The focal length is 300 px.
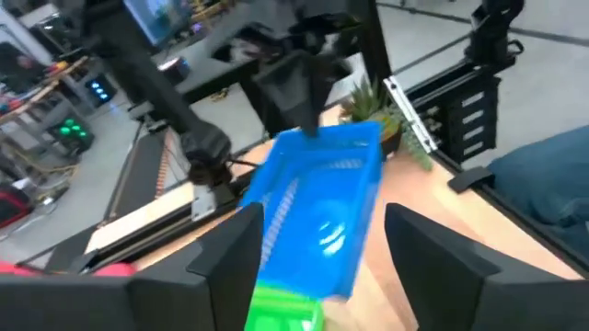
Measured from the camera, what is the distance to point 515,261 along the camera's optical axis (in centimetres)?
6.3

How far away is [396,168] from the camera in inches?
20.17

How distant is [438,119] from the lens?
62.8cm

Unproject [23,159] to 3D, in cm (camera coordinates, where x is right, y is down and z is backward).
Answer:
(-320.6, -10.4, -345.6)

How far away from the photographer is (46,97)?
401.0 cm

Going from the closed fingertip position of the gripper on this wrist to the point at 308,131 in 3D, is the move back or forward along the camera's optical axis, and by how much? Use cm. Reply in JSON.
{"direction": "forward", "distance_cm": 17.9}

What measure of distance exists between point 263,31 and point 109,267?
552mm

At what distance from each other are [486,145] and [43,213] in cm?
385.7

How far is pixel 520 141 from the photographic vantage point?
149.4 centimetres

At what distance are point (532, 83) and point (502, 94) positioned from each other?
172mm

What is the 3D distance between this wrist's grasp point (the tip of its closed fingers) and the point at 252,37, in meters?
0.189

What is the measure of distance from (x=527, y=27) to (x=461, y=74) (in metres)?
2.309

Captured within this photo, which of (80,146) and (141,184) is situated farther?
(80,146)

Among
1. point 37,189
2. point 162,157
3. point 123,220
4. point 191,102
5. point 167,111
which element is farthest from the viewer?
point 37,189

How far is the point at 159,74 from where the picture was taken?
0.477 m

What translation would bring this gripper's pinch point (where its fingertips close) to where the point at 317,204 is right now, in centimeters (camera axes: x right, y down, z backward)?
(0.9, 1.6, -17.6)

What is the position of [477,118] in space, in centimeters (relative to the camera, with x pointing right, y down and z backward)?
(38.8, -10.8, -63.8)

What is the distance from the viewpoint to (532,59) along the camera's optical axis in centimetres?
194.0

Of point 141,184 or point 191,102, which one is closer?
point 191,102

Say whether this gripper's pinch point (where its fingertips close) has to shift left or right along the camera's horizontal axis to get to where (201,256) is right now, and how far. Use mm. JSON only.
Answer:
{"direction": "left", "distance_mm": 32}

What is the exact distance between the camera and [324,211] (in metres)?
0.278

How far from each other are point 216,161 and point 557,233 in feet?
1.624

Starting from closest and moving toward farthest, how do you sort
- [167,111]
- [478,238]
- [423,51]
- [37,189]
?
1. [478,238]
2. [167,111]
3. [423,51]
4. [37,189]

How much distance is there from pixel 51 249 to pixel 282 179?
2.971 m

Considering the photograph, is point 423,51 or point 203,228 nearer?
point 203,228

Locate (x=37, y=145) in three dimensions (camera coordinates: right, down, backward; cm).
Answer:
(-327.0, -28.6, -371.0)

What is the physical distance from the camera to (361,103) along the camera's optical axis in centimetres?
52.6
